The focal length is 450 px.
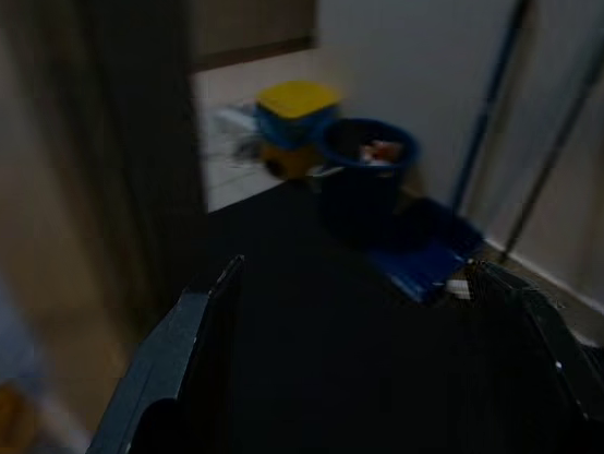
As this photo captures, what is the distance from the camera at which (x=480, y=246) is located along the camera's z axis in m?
1.23

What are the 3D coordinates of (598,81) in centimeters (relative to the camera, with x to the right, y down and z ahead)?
(60.0, -29.5, 87.6)

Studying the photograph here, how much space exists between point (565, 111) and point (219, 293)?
107.3 cm

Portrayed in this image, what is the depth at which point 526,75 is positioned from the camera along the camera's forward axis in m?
0.98

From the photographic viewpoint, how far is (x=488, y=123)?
43.29 inches

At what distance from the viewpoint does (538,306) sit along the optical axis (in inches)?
3.32

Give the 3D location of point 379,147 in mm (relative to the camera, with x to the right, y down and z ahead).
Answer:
(230, -233, 1305)

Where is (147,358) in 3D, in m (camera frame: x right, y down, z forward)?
(-0.025, 0.022, 0.074)

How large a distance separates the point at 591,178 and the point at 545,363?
1.07m

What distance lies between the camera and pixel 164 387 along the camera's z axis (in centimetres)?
7.0

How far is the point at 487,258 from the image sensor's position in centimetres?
125.5

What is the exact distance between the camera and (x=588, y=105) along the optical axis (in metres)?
0.91

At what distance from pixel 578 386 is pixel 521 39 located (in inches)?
42.79

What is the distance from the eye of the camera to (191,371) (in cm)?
7.3

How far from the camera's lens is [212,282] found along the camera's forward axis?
92 mm

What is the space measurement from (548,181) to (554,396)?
1.11 meters

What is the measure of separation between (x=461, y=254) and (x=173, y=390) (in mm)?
1323
